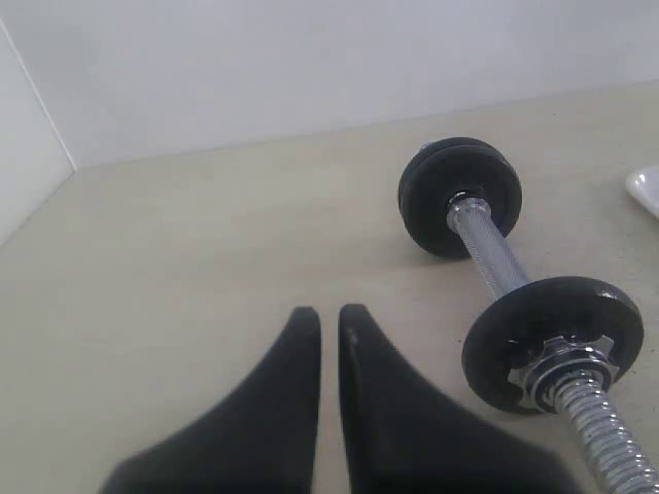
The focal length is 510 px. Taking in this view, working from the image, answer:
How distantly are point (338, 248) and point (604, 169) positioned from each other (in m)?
0.262

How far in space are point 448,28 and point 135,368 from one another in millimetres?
489

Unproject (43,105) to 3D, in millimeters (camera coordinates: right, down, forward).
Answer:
(-365, -153, 658)

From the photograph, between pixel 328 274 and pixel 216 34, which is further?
pixel 216 34

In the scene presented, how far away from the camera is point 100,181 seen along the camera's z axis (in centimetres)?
67.5

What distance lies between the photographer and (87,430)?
0.327 meters

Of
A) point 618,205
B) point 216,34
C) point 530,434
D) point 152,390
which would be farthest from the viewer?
point 216,34

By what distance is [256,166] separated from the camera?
0.634 metres

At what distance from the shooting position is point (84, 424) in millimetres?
331

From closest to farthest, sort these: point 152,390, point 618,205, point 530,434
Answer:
point 530,434 < point 152,390 < point 618,205

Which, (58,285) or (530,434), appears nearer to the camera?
(530,434)

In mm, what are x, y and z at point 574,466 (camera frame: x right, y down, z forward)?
(122, 121, 255)

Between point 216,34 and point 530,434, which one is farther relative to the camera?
point 216,34

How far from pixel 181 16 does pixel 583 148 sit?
0.469 metres

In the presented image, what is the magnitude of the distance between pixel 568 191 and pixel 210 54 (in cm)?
43.3

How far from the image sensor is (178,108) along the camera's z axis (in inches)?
26.11

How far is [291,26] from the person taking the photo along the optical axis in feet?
1.978

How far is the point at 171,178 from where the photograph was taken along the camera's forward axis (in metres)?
0.646

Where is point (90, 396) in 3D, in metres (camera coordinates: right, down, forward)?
(-0.163, 0.118, 0.352)

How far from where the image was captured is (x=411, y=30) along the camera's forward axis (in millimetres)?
598

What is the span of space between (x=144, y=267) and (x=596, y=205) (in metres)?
0.408

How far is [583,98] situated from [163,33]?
1.671 feet

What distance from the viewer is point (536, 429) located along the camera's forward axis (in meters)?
0.275
